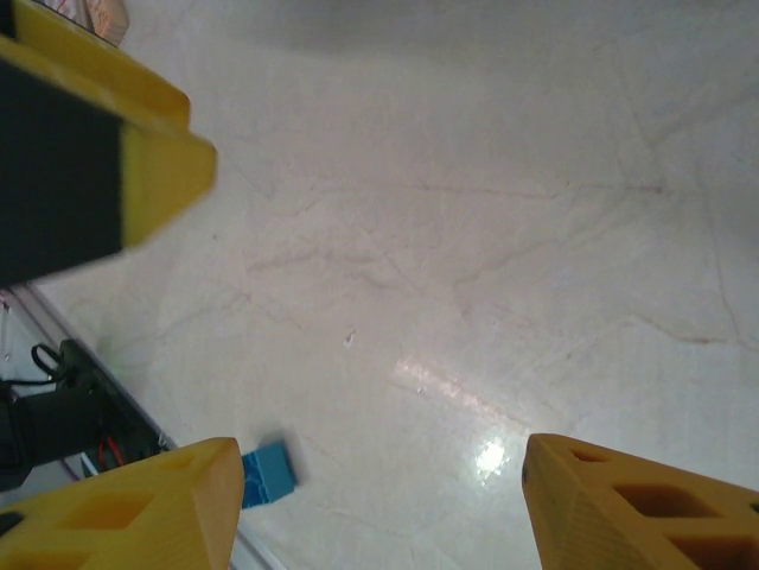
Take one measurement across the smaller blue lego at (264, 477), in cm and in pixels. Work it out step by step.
Real size ≈ 3.0 cm
Edges: (256, 450), (271, 501)
Size in the image = √((271 - 256)² + (501 - 450)²) = 53 px
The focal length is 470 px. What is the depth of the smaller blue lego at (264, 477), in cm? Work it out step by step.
Distance = focal length × real size / size in the image = 470 × 3.0 / 53 = 26.6 cm
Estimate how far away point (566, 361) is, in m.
0.186
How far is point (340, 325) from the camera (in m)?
0.260
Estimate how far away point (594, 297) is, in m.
0.179
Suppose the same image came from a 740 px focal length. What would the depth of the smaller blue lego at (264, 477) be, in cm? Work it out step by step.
Distance = focal length × real size / size in the image = 740 × 3.0 / 53 = 41.9 cm
